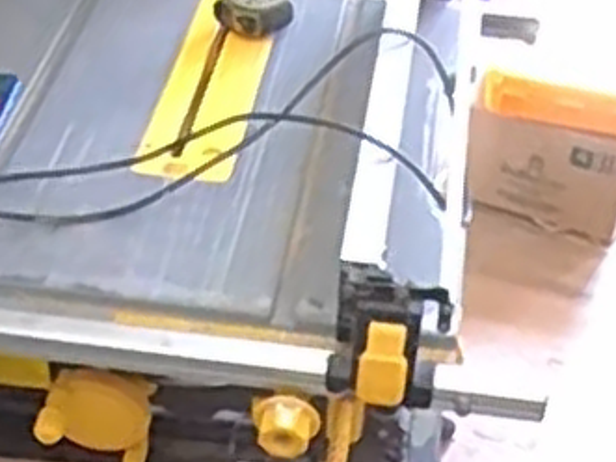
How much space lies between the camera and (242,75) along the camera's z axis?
1.245m

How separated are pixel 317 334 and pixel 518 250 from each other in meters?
1.345

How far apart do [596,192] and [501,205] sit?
18.0 centimetres

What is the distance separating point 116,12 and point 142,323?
451 millimetres

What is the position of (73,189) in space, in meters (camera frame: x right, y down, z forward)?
(-0.215, -0.038, 1.096)

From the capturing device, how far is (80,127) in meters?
1.161

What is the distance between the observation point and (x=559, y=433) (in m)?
1.982

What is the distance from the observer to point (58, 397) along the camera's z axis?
44.10 inches

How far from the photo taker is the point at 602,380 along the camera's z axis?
2.089 metres

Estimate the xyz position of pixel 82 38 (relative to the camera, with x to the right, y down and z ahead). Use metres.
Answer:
(-0.241, -0.205, 1.285)

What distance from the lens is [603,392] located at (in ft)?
6.776

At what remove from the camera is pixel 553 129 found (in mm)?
2208

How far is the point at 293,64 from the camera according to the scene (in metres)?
1.255

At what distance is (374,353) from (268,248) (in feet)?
0.586

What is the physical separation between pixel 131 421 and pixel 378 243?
1.143ft

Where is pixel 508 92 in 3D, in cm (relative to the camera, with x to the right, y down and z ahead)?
(36.7, -25.3, 218.0)

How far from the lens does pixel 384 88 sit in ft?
3.647

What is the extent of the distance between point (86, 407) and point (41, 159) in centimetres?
23.7
